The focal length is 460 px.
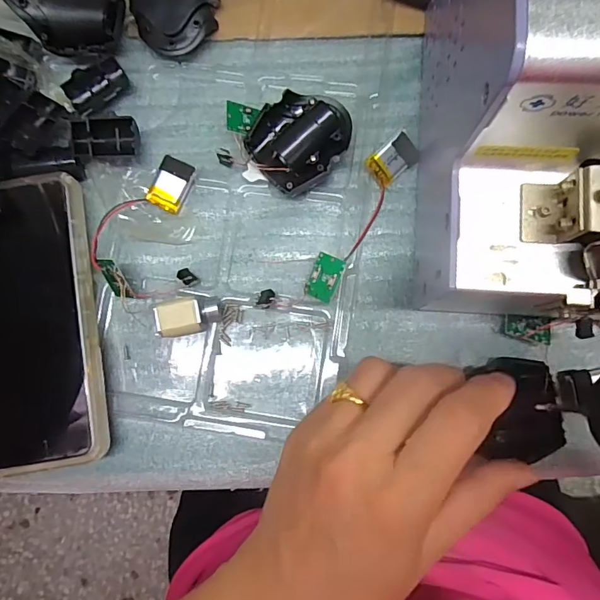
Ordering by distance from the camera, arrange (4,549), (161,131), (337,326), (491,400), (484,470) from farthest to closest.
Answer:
(4,549)
(161,131)
(337,326)
(484,470)
(491,400)

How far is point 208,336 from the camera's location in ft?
0.866

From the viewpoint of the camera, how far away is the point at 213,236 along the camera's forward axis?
0.278m

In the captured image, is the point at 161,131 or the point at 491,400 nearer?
the point at 491,400

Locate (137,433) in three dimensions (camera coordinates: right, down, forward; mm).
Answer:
(-95, 78, 268)

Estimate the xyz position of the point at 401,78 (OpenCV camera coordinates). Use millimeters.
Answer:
(63, -138, 284)

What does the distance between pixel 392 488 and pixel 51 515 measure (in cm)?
106.7

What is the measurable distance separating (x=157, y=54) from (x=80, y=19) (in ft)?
0.146

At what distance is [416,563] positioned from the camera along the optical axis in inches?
7.18

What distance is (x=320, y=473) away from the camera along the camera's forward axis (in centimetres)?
18.4

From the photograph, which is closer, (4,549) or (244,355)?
(244,355)

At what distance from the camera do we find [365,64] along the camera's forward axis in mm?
284

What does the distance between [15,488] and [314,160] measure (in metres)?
0.256

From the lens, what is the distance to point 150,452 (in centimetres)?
26.6

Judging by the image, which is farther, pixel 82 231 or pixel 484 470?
pixel 82 231

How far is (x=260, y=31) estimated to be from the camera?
291 mm

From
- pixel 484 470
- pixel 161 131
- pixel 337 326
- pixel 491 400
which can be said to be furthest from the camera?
pixel 161 131

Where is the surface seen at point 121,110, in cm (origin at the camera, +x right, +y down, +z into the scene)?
(-11.2, -11.9, 28.7)

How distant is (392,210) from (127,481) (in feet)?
0.728

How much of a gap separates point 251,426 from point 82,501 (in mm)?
918

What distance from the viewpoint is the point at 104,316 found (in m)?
0.270

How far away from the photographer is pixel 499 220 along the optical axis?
192 millimetres

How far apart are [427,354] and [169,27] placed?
247 millimetres
